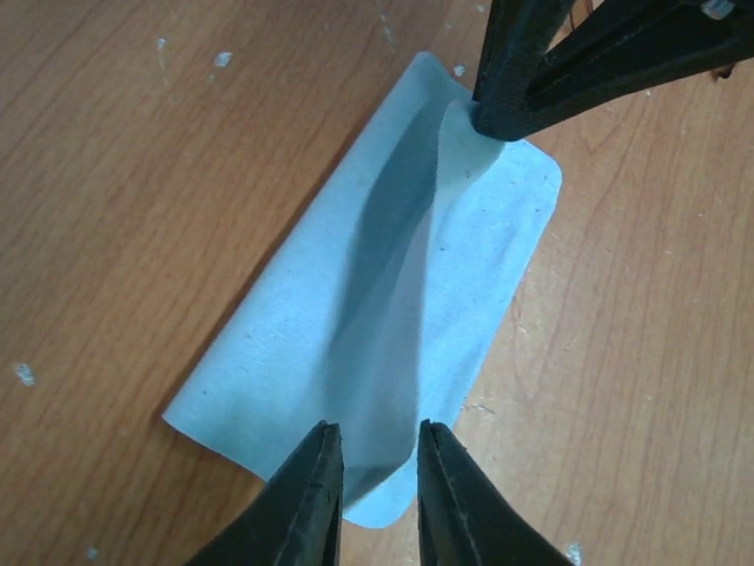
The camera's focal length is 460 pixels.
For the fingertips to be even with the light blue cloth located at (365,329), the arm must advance 0.043 meters.
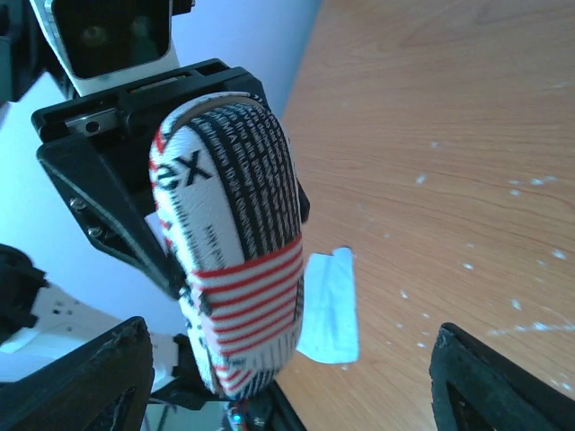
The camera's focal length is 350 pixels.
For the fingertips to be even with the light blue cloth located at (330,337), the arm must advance 0.237 meters.
